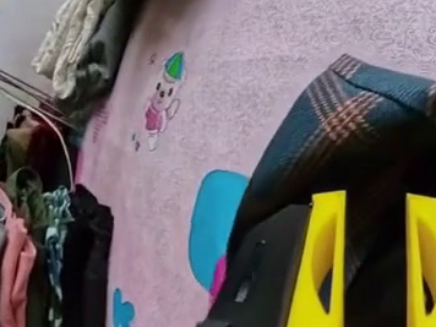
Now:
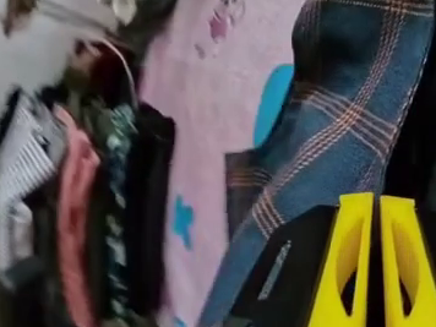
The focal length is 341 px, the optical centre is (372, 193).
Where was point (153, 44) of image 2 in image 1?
[91, 125]
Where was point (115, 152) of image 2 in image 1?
[52, 242]
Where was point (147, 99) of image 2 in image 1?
[84, 183]
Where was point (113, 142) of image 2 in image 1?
[49, 232]
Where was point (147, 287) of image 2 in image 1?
out of view
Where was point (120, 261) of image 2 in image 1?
out of view
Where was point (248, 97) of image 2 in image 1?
[183, 198]
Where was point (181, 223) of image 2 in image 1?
[121, 318]
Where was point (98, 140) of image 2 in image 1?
[35, 227]
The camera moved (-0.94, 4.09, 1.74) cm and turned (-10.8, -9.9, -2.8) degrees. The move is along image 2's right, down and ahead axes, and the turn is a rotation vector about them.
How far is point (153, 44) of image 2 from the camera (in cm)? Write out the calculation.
Match in image 1: (91, 125)
Lens distortion: too large to triangulate
Estimated depth: about 70.5 cm
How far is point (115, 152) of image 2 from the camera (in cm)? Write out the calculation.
Match in image 1: (52, 242)
Lens distortion: too large to triangulate
Estimated depth: about 50.0 cm
